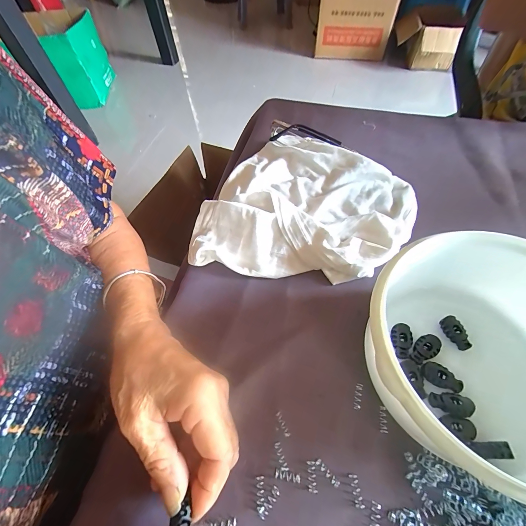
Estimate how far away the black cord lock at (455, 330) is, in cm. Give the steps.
Edge pixels: (444, 317), (468, 349)
True size: about 3.4 cm
Apparent size = sqrt((468 - 444)^2 + (349 - 317)^2) = 40 px
Focal length: about 280 px
Depth = focal length * true size / apparent size = 280 * 3.4 / 40 = 23.8 cm
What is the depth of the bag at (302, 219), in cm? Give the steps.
Edge pixels: (200, 209), (418, 209)
True size: about 24.1 cm
Apparent size = 418 - 200 = 218 px
Depth = focal length * true size / apparent size = 280 * 24.1 / 218 = 31.0 cm
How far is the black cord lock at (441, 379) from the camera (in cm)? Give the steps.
Edge pixels: (421, 366), (462, 390)
True size: about 3.7 cm
Apparent size = sqrt((462 - 421)^2 + (390 - 366)^2) = 48 px
Depth = focal length * true size / apparent size = 280 * 3.7 / 48 = 21.6 cm
